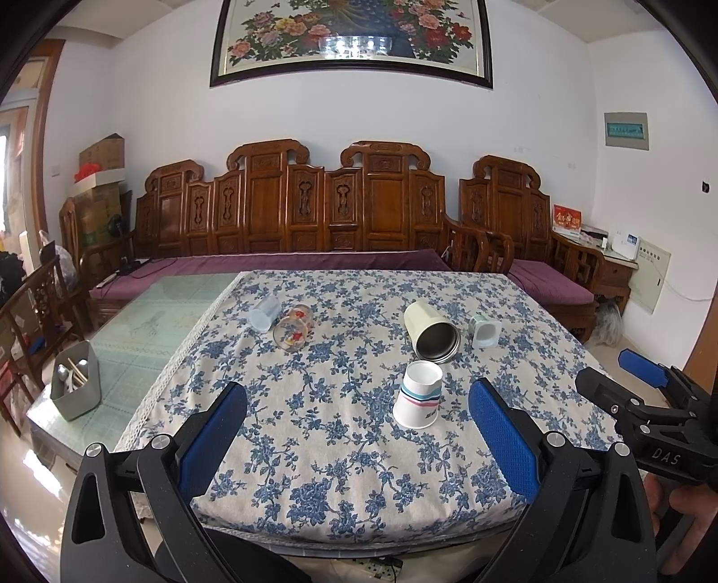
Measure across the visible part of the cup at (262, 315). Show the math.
Real size ≈ 8.8 cm
Opposite edges: (252, 327), (278, 300)
Apparent size = √((278 − 252)² + (327 − 300)²) = 37 px
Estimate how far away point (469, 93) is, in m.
1.264
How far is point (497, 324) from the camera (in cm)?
53.8
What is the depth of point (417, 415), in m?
0.366
